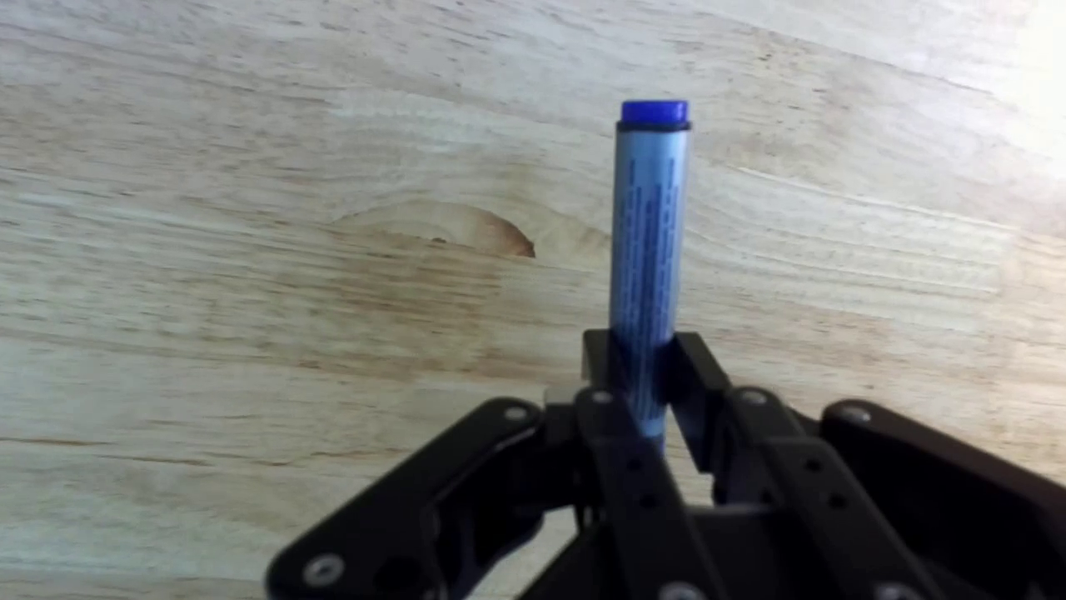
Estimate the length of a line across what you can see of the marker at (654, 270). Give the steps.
Physical size: about 1.7 cm
Opposite edges: (611, 267), (678, 272)
Apparent size = sqrt((678 - 611)^2 + (272 - 267)^2) = 67 px
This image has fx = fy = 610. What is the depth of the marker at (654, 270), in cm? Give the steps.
Depth = focal length * physical size / apparent size = 610 * 1.7 / 67 = 15.5 cm
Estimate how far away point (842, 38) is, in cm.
24.1
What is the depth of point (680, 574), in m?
0.073
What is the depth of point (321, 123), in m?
0.215
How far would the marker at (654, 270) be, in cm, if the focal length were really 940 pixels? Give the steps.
Depth = focal length * physical size / apparent size = 940 * 1.7 / 67 = 23.9 cm
